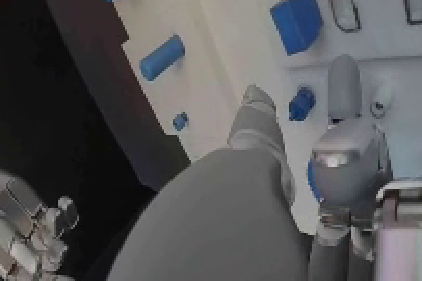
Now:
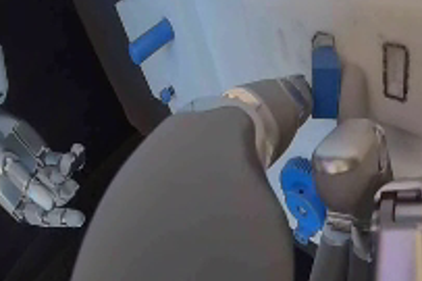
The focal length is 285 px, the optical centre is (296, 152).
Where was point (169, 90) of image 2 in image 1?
[181, 118]
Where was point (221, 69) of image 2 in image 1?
[235, 75]
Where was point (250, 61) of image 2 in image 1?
[265, 52]
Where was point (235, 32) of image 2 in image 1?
[248, 25]
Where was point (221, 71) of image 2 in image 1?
[235, 78]
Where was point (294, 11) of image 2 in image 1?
out of view
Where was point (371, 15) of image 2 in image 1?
out of view
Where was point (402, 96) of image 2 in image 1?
out of view
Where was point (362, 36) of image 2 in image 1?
out of view
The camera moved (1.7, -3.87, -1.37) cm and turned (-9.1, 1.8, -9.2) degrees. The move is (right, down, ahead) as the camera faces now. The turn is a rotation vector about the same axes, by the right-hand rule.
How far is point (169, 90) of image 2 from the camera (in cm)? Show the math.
In image 1: (181, 118)
Lens distortion: too large to triangulate
Depth by eye ≈ 28.4 cm
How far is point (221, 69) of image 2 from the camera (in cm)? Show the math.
In image 1: (235, 75)
Lens distortion: too large to triangulate
Depth by eye ≈ 23.0 cm
